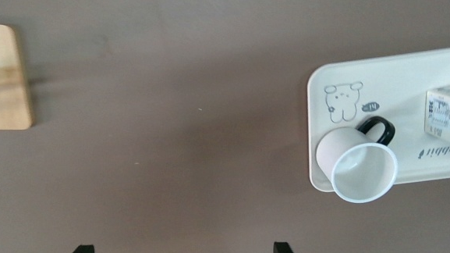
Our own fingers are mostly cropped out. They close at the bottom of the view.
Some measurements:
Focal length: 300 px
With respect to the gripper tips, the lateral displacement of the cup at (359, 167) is 11 inches to the right.
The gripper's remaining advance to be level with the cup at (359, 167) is 14 inches.
